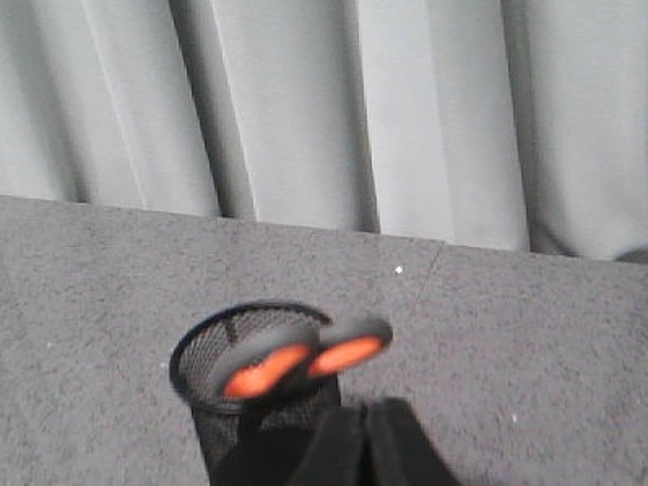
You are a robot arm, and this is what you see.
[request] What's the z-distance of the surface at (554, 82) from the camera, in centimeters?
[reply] 59.8
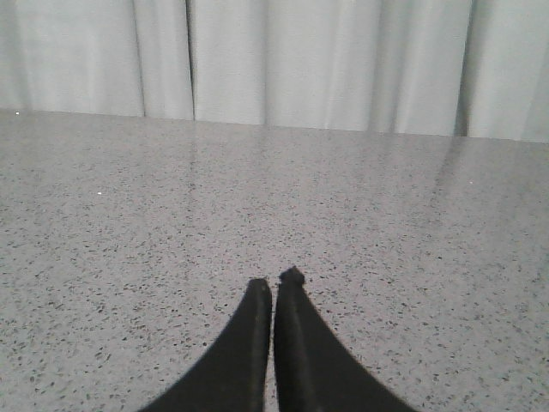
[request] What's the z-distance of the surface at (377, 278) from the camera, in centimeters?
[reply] 28.8
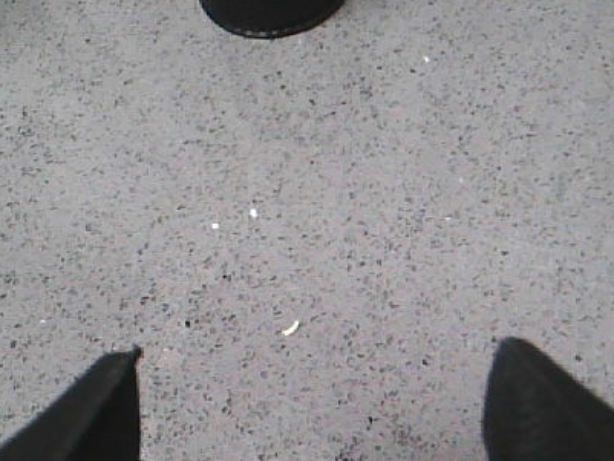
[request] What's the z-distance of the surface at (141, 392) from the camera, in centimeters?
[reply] 28.9
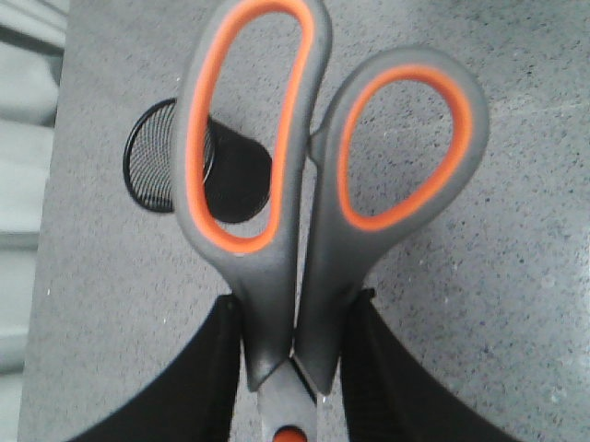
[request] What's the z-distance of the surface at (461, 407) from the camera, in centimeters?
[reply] 7.1
